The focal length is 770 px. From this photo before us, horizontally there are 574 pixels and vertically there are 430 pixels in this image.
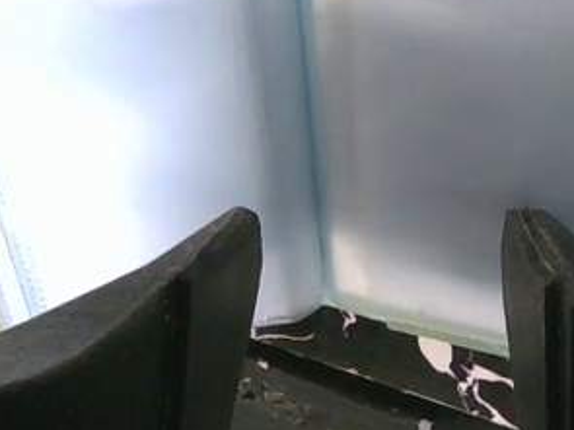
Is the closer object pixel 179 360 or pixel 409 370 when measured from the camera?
pixel 179 360

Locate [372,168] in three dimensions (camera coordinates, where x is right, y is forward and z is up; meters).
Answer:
(0.018, 0.159, 0.010)

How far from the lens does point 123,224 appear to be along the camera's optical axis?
0.17m

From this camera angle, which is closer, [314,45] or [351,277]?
[314,45]

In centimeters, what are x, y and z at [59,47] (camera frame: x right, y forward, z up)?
(-4.1, 14.5, 3.0)

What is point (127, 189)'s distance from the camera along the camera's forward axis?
161 millimetres

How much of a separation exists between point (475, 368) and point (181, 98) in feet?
0.31

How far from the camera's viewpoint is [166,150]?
0.509 ft

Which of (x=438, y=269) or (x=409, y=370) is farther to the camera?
(x=409, y=370)

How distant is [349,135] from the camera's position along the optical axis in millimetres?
157

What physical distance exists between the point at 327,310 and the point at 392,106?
0.218ft

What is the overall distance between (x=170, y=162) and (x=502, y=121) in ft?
0.21

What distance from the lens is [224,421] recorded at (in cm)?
13.3

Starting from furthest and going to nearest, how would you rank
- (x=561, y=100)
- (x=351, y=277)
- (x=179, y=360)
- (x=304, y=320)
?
(x=304, y=320) > (x=351, y=277) > (x=561, y=100) > (x=179, y=360)

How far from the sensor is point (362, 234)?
170 millimetres

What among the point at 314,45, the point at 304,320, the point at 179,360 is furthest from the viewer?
the point at 304,320

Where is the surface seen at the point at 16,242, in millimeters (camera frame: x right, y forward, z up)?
(-55, 170, -5)

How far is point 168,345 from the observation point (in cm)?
10.1

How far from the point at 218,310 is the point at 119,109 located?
0.157ft

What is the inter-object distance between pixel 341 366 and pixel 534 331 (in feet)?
0.30

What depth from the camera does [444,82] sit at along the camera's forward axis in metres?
0.14

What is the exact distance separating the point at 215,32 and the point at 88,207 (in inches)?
1.82

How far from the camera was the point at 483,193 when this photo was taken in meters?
0.15
